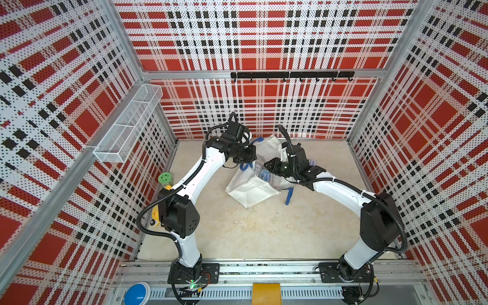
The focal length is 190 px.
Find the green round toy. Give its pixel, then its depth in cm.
(165, 178), 99.5 cm
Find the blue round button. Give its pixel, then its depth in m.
(140, 289), 0.702 m
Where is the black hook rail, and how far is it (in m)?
(267, 75), 0.890 m
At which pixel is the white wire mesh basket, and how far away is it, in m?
(115, 146), 0.695 m
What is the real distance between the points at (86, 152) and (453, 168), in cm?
121.8
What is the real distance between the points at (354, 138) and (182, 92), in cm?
108.9
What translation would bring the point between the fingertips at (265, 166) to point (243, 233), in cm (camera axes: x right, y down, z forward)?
-10.3, 30.8, 0.0
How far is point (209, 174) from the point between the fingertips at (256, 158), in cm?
32.7
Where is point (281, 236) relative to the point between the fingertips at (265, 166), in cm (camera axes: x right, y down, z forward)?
7.4, 32.0, -0.7
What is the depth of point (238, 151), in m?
0.693
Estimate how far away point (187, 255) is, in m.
0.588
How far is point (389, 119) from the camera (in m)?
0.921
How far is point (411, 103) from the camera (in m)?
0.788
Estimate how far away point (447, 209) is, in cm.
65.1
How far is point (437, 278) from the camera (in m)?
0.690
